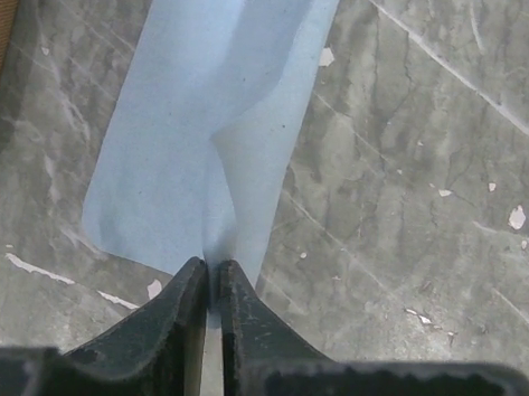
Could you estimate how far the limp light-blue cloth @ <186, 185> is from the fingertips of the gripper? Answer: ~5.0cm
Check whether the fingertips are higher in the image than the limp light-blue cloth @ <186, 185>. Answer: no
